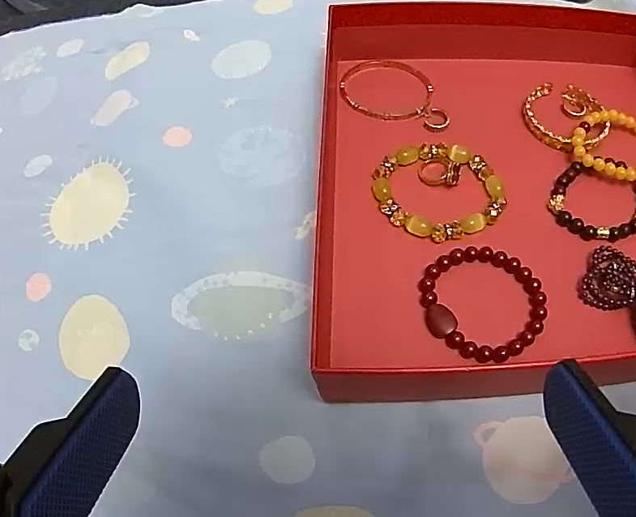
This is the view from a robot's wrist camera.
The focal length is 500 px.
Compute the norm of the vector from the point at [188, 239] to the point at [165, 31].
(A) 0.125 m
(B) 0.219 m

(B)

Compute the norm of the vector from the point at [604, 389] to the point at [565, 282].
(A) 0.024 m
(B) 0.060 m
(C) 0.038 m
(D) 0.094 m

(B)

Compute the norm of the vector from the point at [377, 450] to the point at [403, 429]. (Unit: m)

0.015 m.

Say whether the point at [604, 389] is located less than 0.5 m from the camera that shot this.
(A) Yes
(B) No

(A)

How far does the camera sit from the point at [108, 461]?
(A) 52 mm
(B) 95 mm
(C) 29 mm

(B)

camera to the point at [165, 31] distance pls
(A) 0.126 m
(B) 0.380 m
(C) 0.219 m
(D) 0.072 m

(B)

